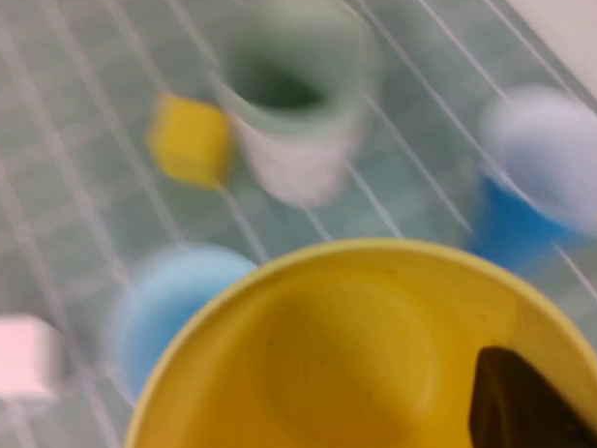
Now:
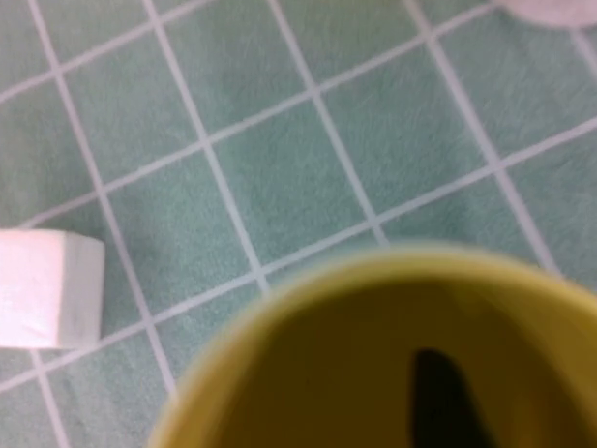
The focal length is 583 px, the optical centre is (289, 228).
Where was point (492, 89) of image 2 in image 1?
[274, 241]
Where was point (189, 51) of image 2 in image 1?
[108, 223]
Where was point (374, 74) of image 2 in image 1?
[213, 234]
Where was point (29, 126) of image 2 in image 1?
[5, 267]
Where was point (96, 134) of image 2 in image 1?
[48, 270]
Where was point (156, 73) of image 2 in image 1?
[87, 235]
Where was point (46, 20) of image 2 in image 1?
[19, 207]
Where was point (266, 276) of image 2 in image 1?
[153, 345]
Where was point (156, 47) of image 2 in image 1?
[88, 221]
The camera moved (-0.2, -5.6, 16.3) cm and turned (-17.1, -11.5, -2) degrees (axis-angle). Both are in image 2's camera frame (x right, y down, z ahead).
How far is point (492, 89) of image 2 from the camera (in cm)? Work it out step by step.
Match in image 1: (274, 241)
Lens distortion: small
Without the rotation = (274, 241) rotated by (17.1, 11.5, 2) degrees = (397, 63)
Disparity in x = 397 - 492 = -95 px
Pixels from centre = 397 - 289 = 108 px
Depth = (focal length * move right - pixels from centre * move ahead) / disparity = (583 * (-0.2) - 108 * 16.3) / (-95) = (-116.6 - 1760.4) / (-95) = -1877 / (-95) = 19.8 cm
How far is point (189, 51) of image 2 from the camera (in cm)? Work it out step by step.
Match in image 1: (108, 223)
Lens distortion: small
Without the rotation = (108, 223) rotated by (17.1, 11.5, 2) degrees = (229, 42)
Disparity in x = 229 - 189 = 40 px
Pixels from centre = 229 - 289 = -60 px
Depth = (focal length * move right - pixels from centre * move ahead) / disparity = (583 * (-0.2) - (-60) * 16.3) / 40 = (-116.6 - (-978)) / 40 = 861.4 / 40 = 21.5 cm
